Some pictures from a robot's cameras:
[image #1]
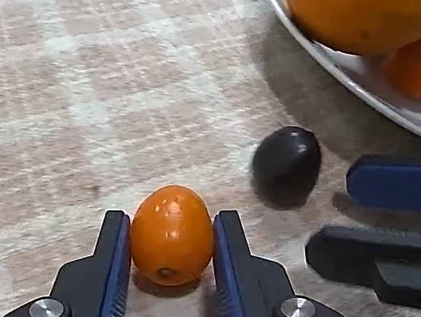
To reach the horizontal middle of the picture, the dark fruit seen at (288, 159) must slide left.
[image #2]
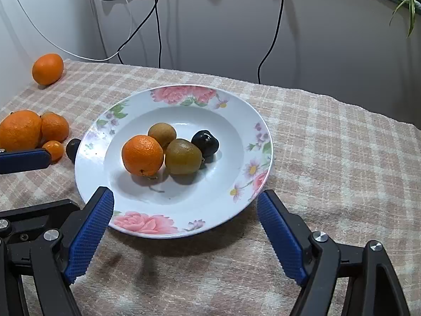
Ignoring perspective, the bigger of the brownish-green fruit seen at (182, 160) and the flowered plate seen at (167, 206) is the flowered plate.
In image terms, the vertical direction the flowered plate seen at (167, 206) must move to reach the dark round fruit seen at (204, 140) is up.
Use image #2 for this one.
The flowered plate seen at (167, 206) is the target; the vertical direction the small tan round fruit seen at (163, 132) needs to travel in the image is down.
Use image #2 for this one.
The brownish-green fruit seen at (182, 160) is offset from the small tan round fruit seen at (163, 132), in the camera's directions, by 1.9 centimeters to the right, 2.3 centimeters down and 2.9 centimeters back.
